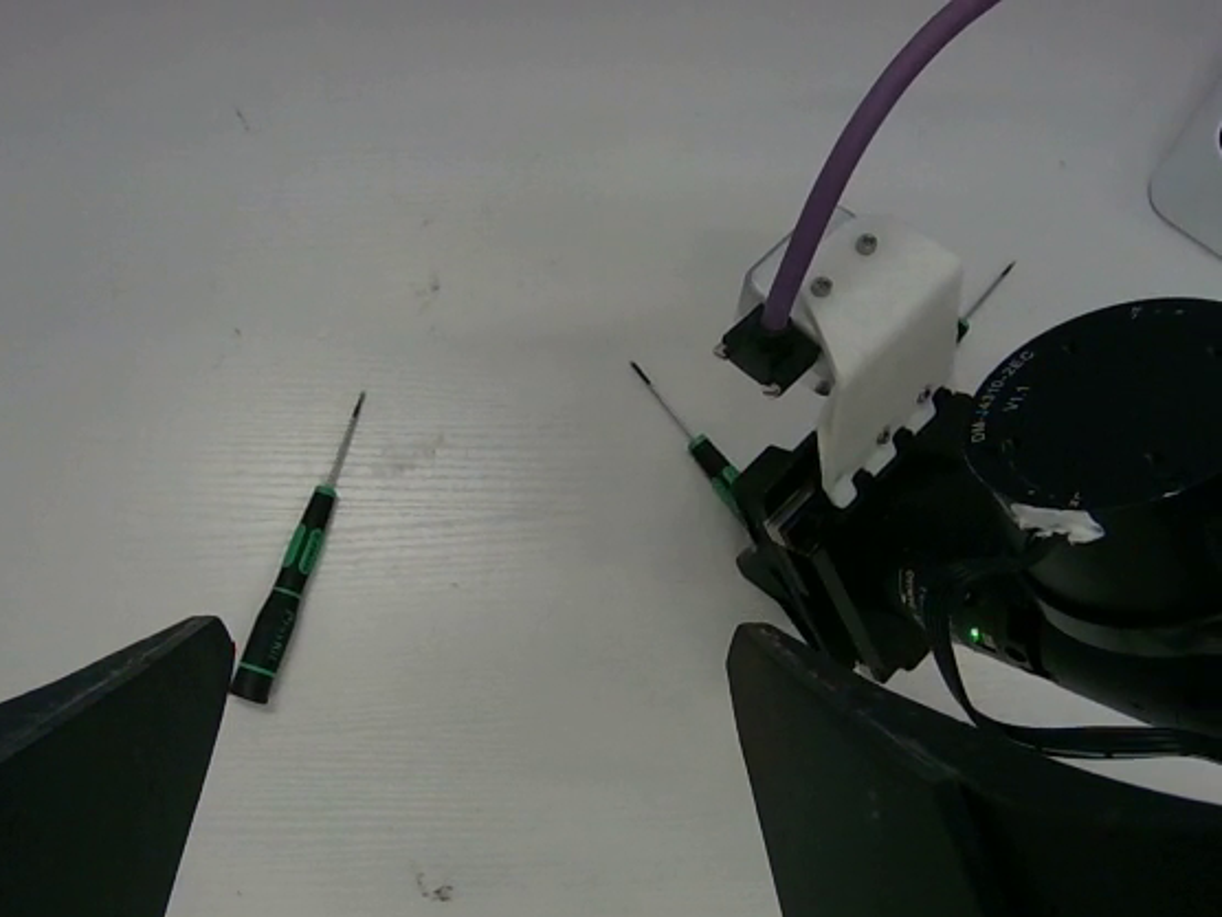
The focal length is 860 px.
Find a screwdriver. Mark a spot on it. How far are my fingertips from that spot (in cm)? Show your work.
Where the fingertips would meet: at (477, 640), depth ~ 14.9 cm
Screwdriver: at (262, 658), depth ~ 35.8 cm
Forward = object depth - fingertip depth = 35.8 - 14.9 = 20.9 cm
Right of the fingertips ~ -9.8 cm
Down from the fingertips ~ 3.2 cm
Straight-line distance = sqrt(forward**2 + right**2 + down**2) = sqrt(20.9**2 + (-9.8)**2 + 3.2**2) = 23.3 cm
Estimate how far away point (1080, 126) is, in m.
0.442
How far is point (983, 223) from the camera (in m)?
0.428
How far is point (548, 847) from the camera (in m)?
0.360
